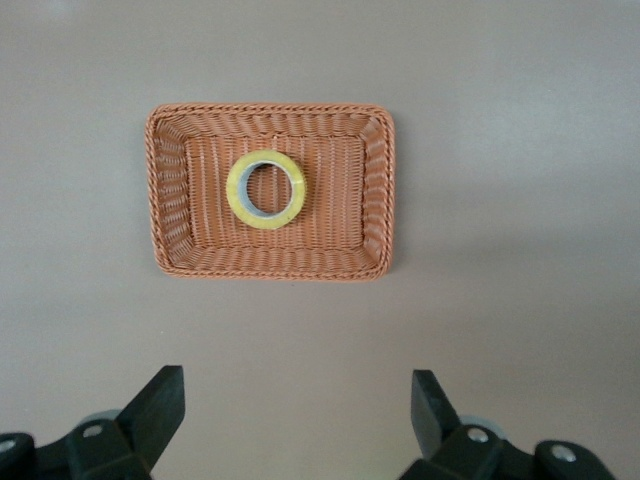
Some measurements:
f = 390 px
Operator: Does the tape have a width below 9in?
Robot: Yes
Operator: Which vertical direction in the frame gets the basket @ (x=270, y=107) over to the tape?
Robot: Down
